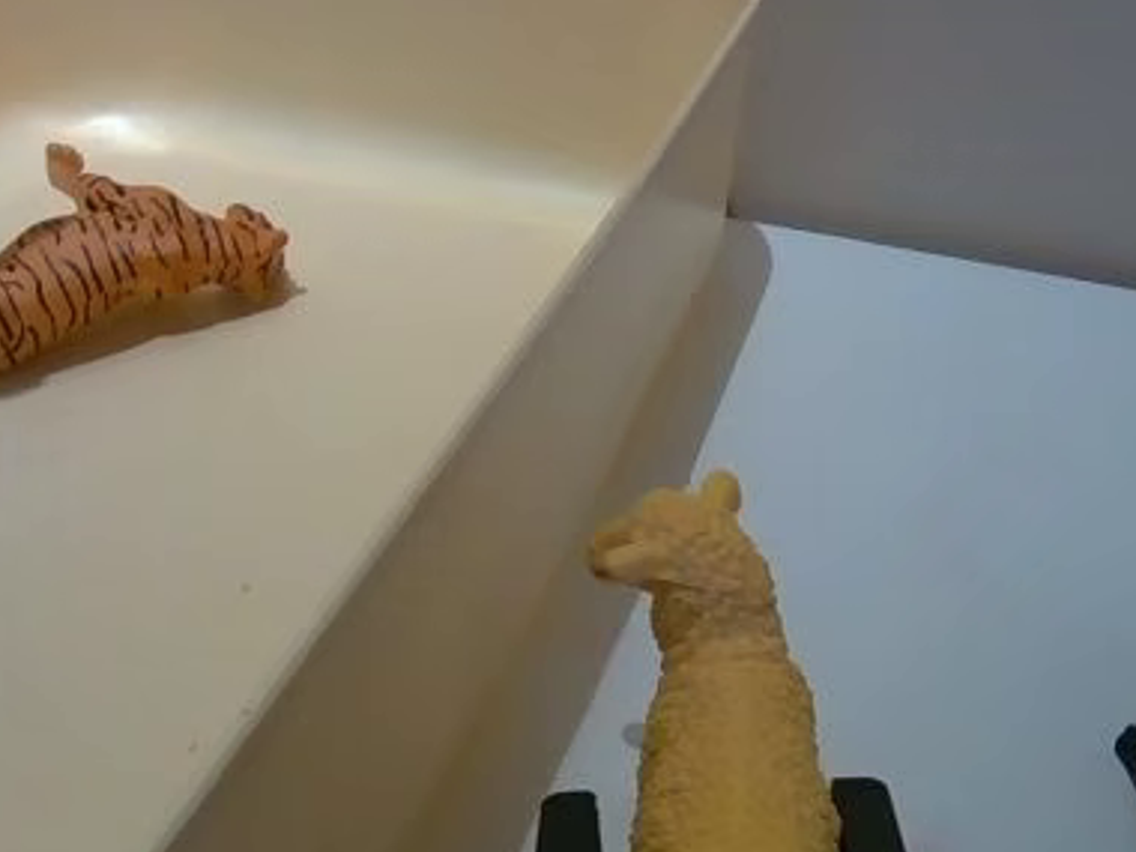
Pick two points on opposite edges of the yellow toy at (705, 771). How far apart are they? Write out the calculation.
Real size ≈ 2.6 cm
Edge pixels: (638, 776), (820, 765)
Size in the image = √((820 − 638)² + (776 − 765)²) = 182 px
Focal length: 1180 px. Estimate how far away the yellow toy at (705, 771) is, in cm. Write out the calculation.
Distance from the camera = focal length × real size ÷ size in the image = 1180 × 2.6 ÷ 182 = 16.9 cm
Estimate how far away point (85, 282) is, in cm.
28.5
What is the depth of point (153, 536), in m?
0.26
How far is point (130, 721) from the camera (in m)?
0.22
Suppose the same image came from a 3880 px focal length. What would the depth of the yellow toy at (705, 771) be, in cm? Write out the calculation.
Distance from the camera = focal length × real size ÷ size in the image = 3880 × 2.6 ÷ 182 = 55.4 cm
